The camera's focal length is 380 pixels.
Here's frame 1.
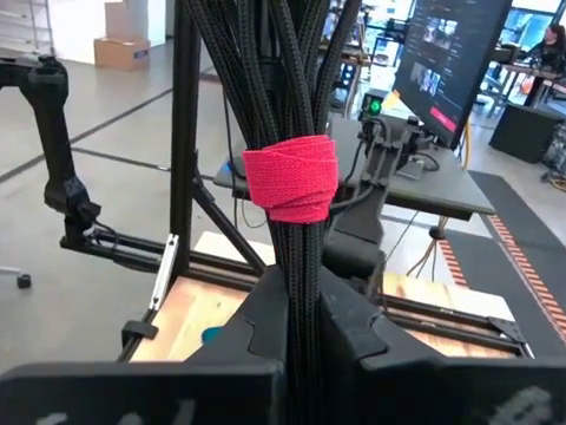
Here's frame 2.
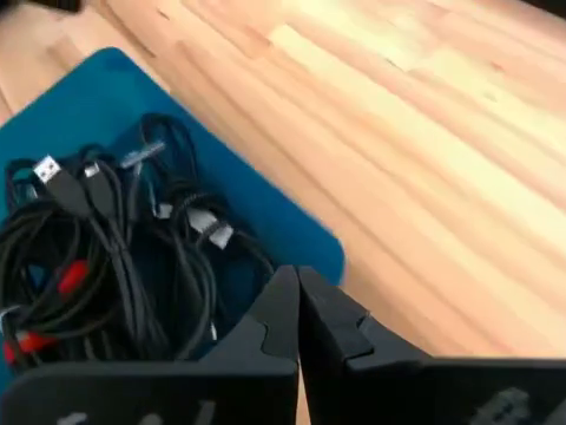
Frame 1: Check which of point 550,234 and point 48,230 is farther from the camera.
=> Point 550,234 is the more distant one.
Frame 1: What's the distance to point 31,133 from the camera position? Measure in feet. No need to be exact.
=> Estimated at 11ft.
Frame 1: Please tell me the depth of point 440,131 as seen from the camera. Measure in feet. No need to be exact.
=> I'd say 3ft.
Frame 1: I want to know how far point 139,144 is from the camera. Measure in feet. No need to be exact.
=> The camera is 11ft from point 139,144.
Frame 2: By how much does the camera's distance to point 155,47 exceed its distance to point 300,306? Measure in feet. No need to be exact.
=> About 1ft further away.
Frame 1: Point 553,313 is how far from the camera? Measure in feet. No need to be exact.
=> Its depth is about 8ft.
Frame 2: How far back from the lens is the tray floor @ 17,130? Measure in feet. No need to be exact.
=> I'd say 1ft.
